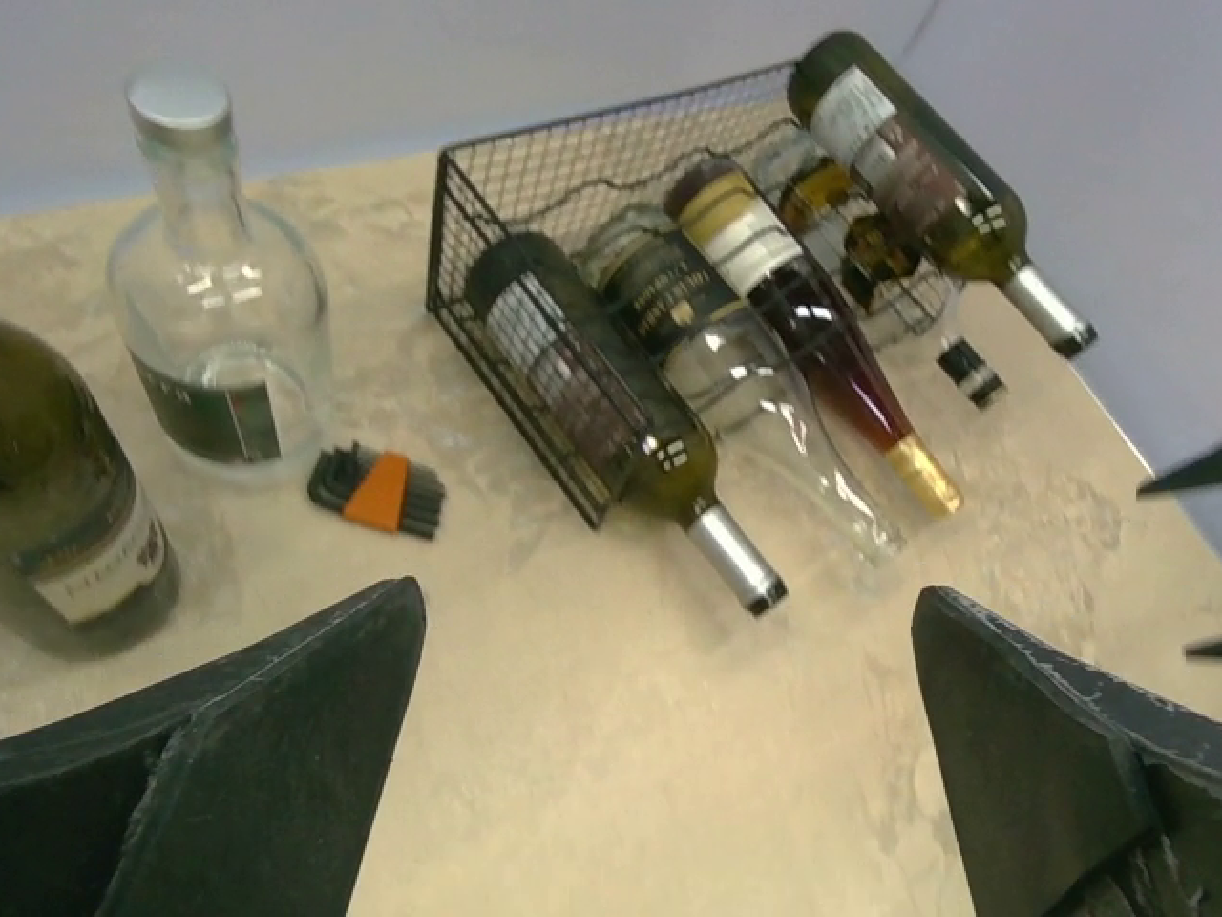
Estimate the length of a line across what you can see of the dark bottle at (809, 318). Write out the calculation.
Physical size ≈ 31.7 cm
Edge pixels: (690, 172), (959, 500)
Size in the image = √((959 − 690)² + (500 − 172)²) = 424 px
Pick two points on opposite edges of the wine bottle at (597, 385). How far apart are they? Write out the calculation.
Physical size ≈ 28.7 cm
Edge pixels: (488, 249), (774, 605)
Size in the image = √((774 − 488)² + (605 − 249)²) = 457 px
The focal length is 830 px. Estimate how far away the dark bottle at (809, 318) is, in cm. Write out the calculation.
Distance = focal length × physical size ÷ size in the image = 830 × 31.7 ÷ 424 = 62.1 cm
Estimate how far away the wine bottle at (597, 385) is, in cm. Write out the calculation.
Distance = focal length × physical size ÷ size in the image = 830 × 28.7 ÷ 457 = 52.1 cm
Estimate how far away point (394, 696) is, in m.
0.134
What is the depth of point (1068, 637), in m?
0.642
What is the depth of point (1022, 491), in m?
0.696
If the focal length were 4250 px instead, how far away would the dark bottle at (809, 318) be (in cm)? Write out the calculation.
Distance = focal length × physical size ÷ size in the image = 4250 × 31.7 ÷ 424 = 317.7 cm
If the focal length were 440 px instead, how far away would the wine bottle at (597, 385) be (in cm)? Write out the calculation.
Distance = focal length × physical size ÷ size in the image = 440 × 28.7 ÷ 457 = 27.6 cm
